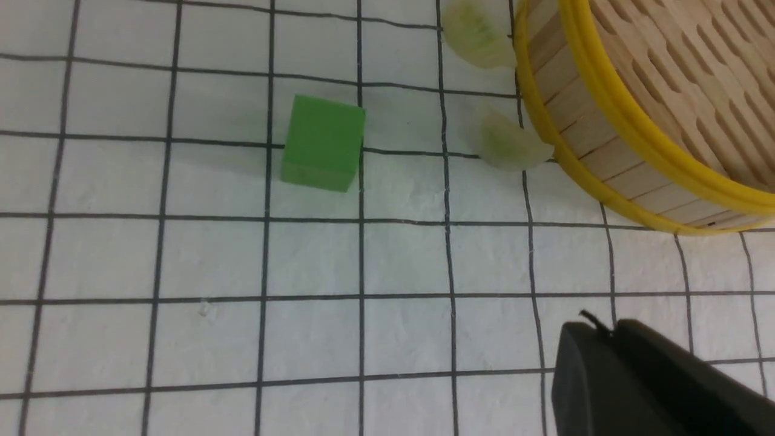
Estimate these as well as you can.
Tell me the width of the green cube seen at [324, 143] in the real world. 0.034 m.
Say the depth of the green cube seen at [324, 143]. 0.256 m.
